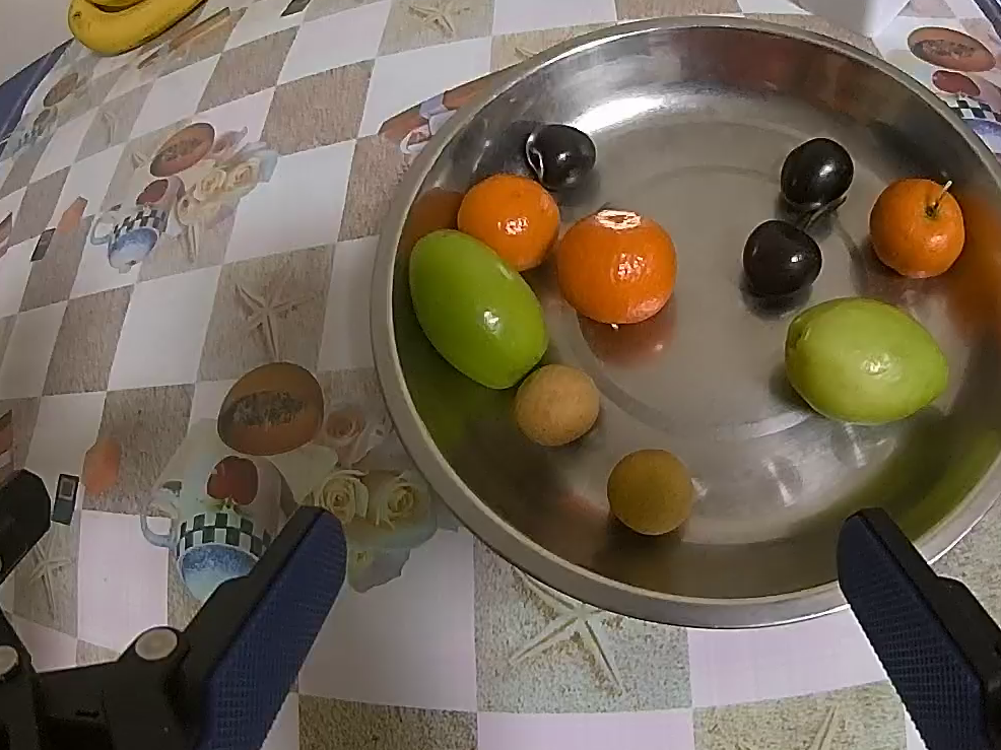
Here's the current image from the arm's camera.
Should a person facing the camera turn left to look at the steel bowl near <693, 111>?
A: yes B: no
A
Which of the tangerine near <615, 258> or the steel bowl near <693, 111> would a compact lightbox less easily hold for photographing?
A: the tangerine B: the steel bowl
B
Which would take more wrapping paper to cover completely, the tangerine near <615, 258> or the steel bowl near <693, 111>?
A: the tangerine B: the steel bowl
B
